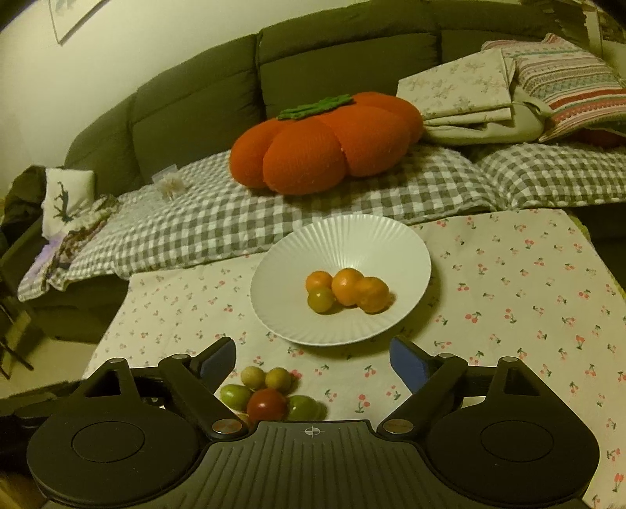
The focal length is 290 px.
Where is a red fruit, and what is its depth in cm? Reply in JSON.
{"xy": [266, 405], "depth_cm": 23.8}
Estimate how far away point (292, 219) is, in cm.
45.3
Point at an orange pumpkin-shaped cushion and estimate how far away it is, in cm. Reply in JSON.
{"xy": [359, 138], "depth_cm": 39.1}
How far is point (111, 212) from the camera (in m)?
0.849
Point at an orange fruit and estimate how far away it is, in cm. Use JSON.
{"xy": [344, 281], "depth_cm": 31.7}
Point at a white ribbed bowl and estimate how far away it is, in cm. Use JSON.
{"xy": [379, 246], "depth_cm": 37.0}
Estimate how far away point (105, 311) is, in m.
0.676
